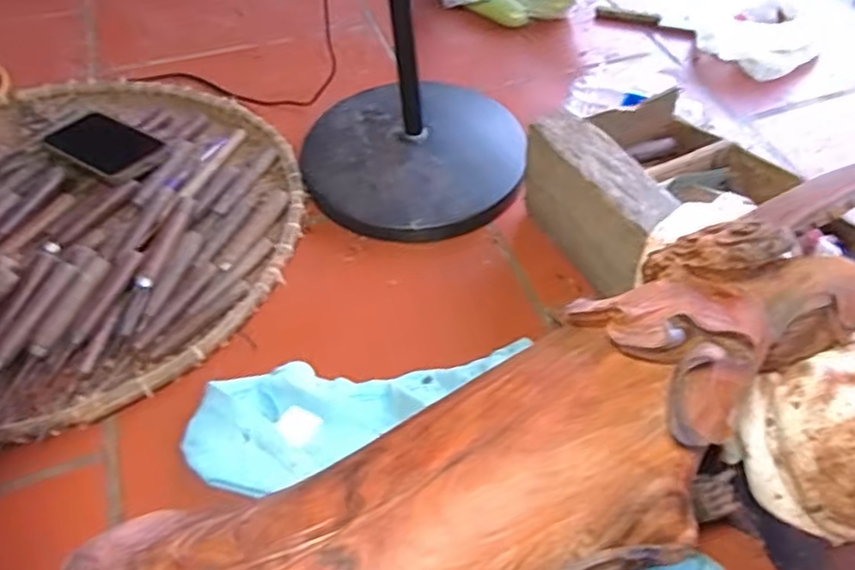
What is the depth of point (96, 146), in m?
0.809
